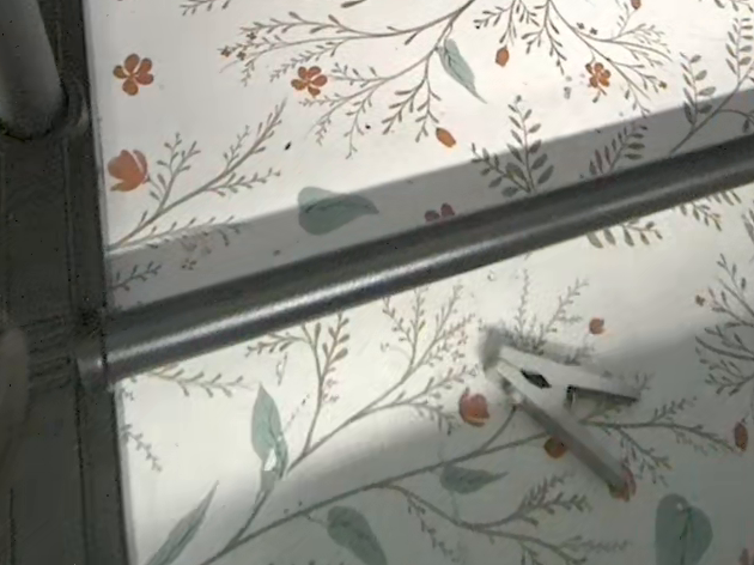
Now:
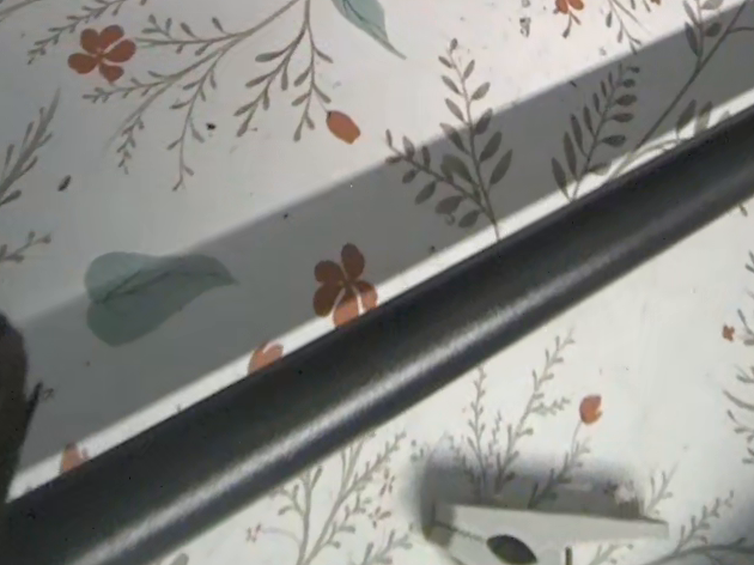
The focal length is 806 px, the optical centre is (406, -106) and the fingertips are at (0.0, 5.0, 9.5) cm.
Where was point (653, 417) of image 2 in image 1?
[640, 340]
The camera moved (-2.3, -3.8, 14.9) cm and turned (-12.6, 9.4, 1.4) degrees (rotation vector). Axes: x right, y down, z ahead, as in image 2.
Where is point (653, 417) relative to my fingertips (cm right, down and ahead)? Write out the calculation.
Same point in image 1: (640, 340)
Lens distortion: small
With the camera's turn undone = (640, 340) rotated by (12.6, -9.4, -1.4) degrees = (495, 117)
Disparity in y = 117 - 417 = -300 px
Pixels from centre = 117 - (-106) = 223 px
Depth = (focal length × move down - pixels from centre × move ahead) / disparity = (806 × (-3.8) - 223 × 14.9) / (-300) = (-3062.8 - 3322.7) / (-300) = -6385.5 / (-300) = 21.3 cm
Right of the camera ≈ 6.5 cm
Down from the camera ≈ 12.9 cm
From the fingertips = (right, down, depth) - fingertips = (6.5, 12.9, 21.3) - (0.0, 5.0, 9.5) = (6.5, 7.9, 11.8) cm
Would closing now pinch that exact spot? no
